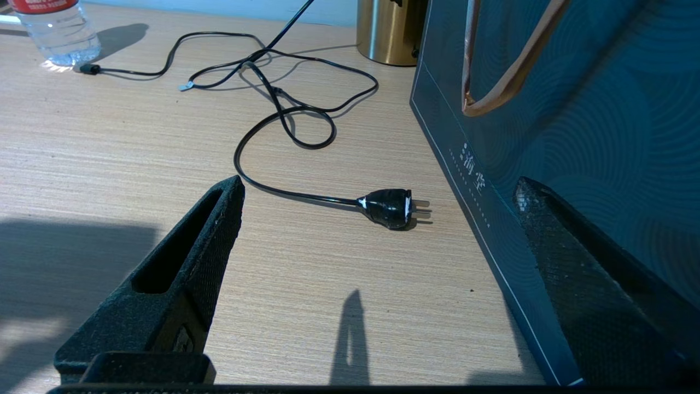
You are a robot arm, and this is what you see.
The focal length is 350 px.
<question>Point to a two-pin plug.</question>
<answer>(391,208)</answer>
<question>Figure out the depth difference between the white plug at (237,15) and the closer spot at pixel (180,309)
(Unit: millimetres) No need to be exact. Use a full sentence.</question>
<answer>I don't see the white plug anywhere in the frame.</answer>
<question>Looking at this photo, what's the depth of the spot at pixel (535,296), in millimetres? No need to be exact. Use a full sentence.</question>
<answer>The spot at pixel (535,296) has a depth from the camera of 225 mm.</answer>
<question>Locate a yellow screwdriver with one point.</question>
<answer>I don't see the yellow screwdriver anywhere in the frame.</answer>
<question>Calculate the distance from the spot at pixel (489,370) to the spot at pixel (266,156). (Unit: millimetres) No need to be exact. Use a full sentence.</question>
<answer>From the spot at pixel (489,370) to the spot at pixel (266,156) it is 262 mm.</answer>
